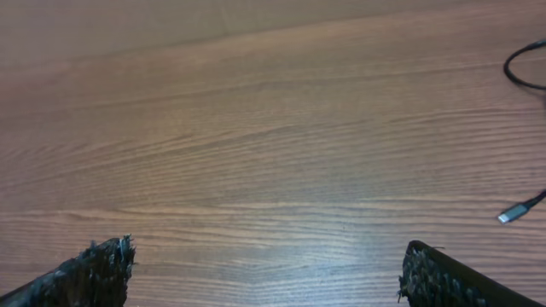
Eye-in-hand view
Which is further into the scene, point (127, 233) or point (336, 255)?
point (127, 233)
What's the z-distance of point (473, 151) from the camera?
approximately 331 mm
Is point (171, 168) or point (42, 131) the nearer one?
point (171, 168)
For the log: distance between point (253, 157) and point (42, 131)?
approximately 415 mm
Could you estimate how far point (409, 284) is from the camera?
approximately 92 mm
